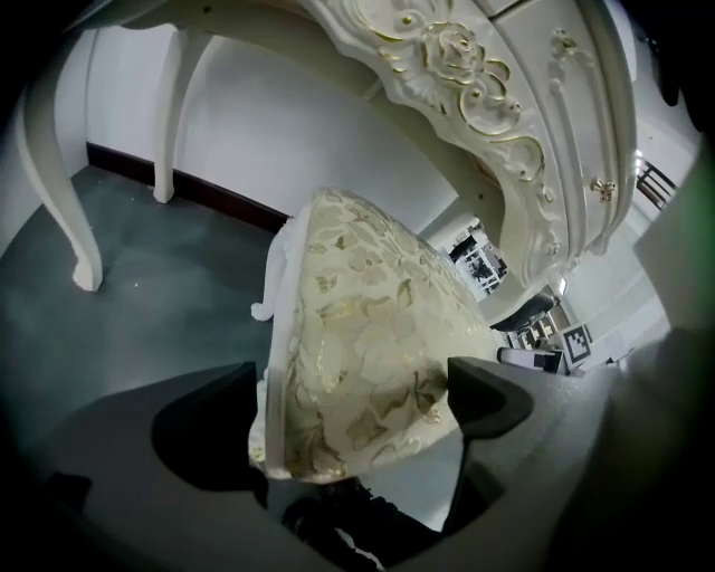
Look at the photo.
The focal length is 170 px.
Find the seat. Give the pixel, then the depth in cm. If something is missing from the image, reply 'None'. (358, 336), 8.6 cm
